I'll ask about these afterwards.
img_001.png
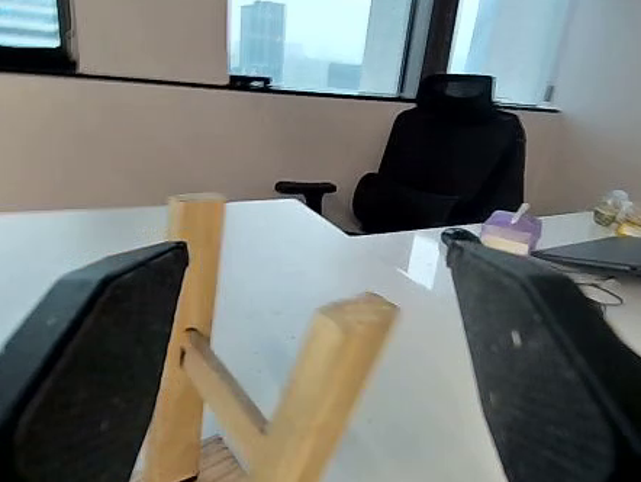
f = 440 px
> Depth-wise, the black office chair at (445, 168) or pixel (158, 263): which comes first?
Pixel (158, 263) is in front.
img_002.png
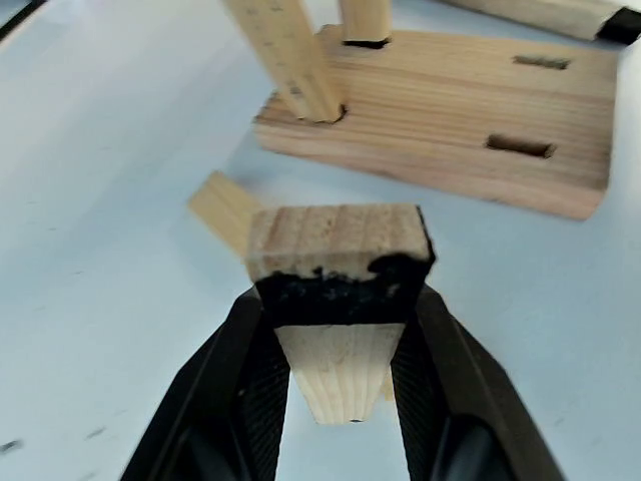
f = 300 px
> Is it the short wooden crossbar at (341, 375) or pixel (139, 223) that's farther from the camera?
Pixel (139, 223) is further.
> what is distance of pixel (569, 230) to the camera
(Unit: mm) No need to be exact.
The camera is 177 millimeters from pixel (569, 230).
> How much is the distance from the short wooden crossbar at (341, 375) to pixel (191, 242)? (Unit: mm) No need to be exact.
I get 166 millimeters.
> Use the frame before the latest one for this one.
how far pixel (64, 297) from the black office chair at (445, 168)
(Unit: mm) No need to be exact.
1591 millimeters
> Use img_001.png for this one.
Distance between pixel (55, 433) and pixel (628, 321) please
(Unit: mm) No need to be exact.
It's about 810 millimeters.
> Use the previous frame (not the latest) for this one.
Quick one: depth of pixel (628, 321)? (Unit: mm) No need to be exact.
I'd estimate 679 millimeters.
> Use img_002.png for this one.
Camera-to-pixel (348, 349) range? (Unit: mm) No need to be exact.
Its depth is about 75 millimeters.
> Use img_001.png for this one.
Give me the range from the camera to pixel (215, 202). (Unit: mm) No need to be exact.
Approximately 235 millimeters.
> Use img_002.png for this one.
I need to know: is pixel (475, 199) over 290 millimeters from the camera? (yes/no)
no
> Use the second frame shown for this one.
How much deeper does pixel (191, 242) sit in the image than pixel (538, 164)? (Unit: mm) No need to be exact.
My estimate is 37 millimeters.
